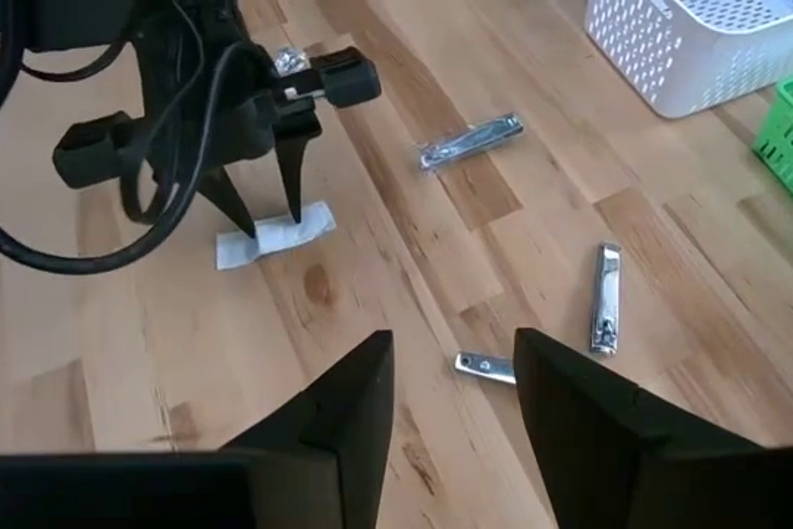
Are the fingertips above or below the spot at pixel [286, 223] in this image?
The fingertips appear below the spot at pixel [286, 223] in the image.
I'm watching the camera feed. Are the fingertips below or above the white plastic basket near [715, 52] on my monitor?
In the camera image, the fingertips are below the white plastic basket near [715, 52].
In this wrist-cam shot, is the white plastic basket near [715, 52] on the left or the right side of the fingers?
Relative to the gripper, the white plastic basket near [715, 52] is on the right.
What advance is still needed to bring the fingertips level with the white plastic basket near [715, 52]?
In the pointing direction, the distance still to close between the jaws and the white plastic basket near [715, 52] is 23.4 centimeters.
